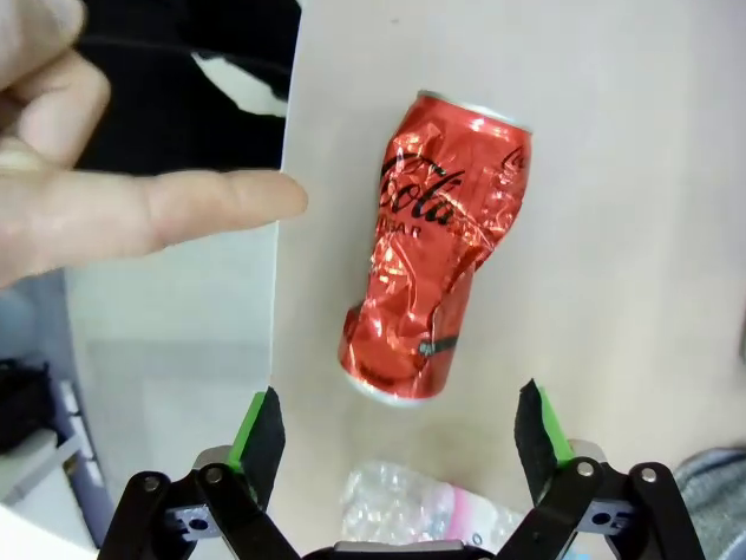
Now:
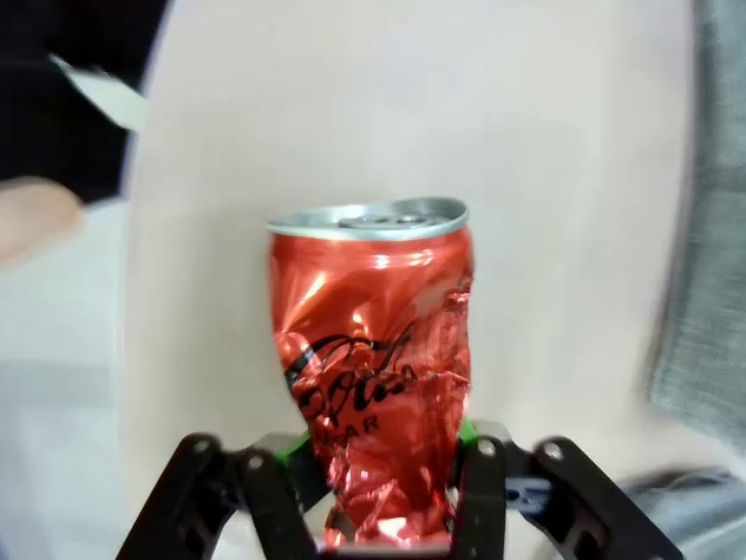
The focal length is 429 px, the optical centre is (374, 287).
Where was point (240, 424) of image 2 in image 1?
hidden
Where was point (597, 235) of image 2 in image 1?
[694, 200]
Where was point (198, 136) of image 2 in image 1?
[343, 116]
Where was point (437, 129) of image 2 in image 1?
[547, 105]
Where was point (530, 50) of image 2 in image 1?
[622, 32]
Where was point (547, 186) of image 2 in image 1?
[646, 154]
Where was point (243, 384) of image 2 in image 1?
hidden
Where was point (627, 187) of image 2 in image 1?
[719, 155]
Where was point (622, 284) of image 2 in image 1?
[719, 247]
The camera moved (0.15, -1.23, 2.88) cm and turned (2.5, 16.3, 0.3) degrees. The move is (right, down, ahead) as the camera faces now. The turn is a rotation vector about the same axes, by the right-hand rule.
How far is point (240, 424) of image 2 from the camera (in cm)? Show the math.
In image 1: hidden, so can't triangulate
Depth ≈ 18.6 cm
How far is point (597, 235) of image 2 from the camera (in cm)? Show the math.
In image 1: (694, 200)
Lens distortion: too large to triangulate
Depth ≈ 19.2 cm
